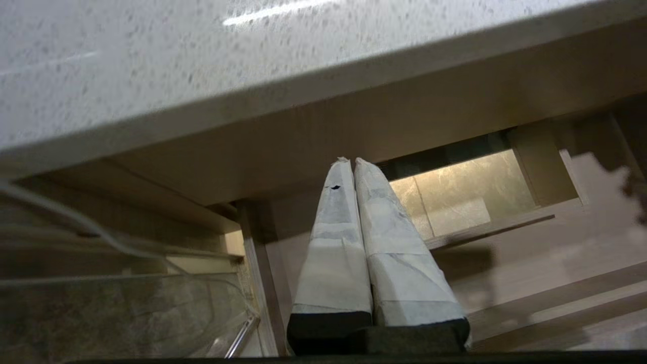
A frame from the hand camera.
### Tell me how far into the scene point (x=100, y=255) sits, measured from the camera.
About 0.375 m

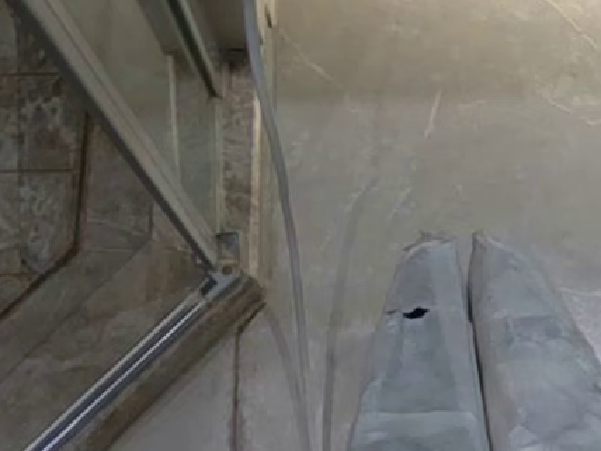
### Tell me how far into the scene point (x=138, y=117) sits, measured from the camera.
About 0.460 m

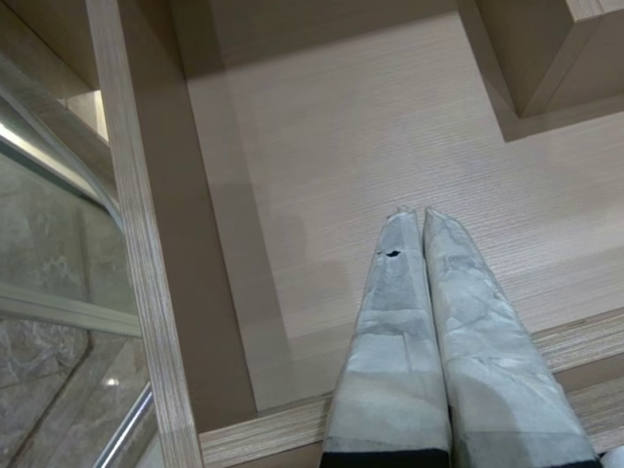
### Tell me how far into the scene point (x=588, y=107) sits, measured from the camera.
About 0.388 m

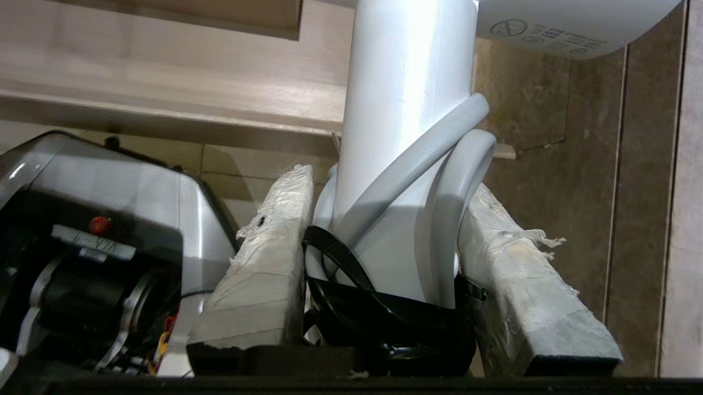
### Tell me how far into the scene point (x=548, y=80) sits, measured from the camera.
About 0.498 m

